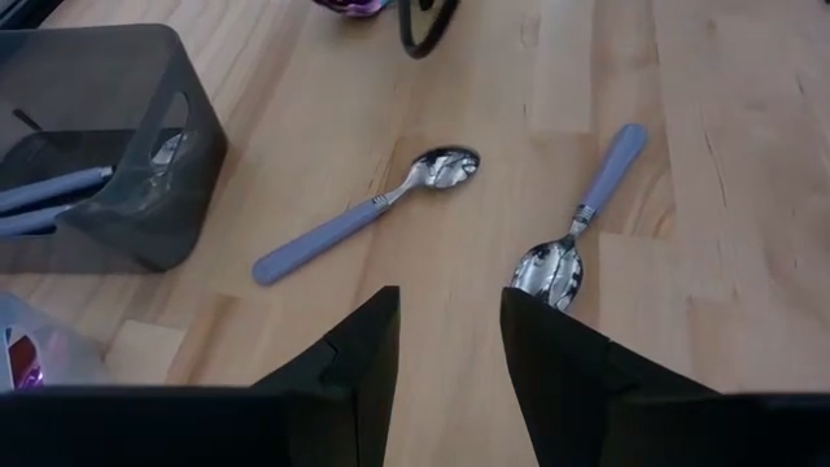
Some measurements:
Looking down the gripper's axis, how far ahead of the tips is the lavender handle at 298,252?
A: 85 millimeters
B: 248 millimeters
C: 145 millimeters
D: 424 millimeters

C: 145 millimeters

Give the horizontal offset in the image from the fingertips to the lavender handle at 298,252.
A: left by 85 millimeters
B: right by 85 millimeters

A: left by 85 millimeters

Please estimate how far the iridescent spoon at 445,166 lies ahead of the gripper tips along its pointing axis.
A: 113 millimeters
B: 186 millimeters

B: 186 millimeters

If the jaws kept going straight ahead, would they pass within 20 millimeters of the iridescent spoon at 445,166?
A: No
B: Yes

B: Yes

